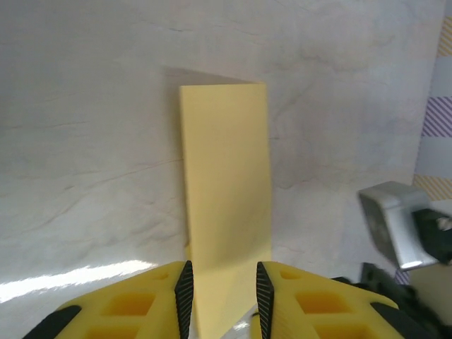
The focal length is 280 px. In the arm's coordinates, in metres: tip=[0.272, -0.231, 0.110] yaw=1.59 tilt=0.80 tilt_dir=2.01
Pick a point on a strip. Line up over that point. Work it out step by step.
Strip: at (226, 183)
Going straight down, the gripper lands at: (113, 214)
Gap right in the picture ~ 0.087 m
Gap up in the picture ~ 0.005 m
Picture right, in the arm's axes = (cos(yaw), sin(yaw)) = (cos(1.59), sin(1.59)) = (-0.019, 1.000)
Picture up, in the arm's axes = (-sin(yaw), cos(yaw)) = (-1.000, -0.019)
Move = gap right * picture right + gap up * picture up = 0.087 * (-0.019, 1.000) + 0.005 * (-1.000, -0.019) = (-0.007, 0.087) m
Goal = tip + move = (0.272, -0.231) + (-0.007, 0.087) = (0.265, -0.144) m
Length of the move = sqrt((-0.007)**2 + 0.087**2) = 0.087 m
Lined up already (within 0.02 m)? 0.087 >= 0.02, so no
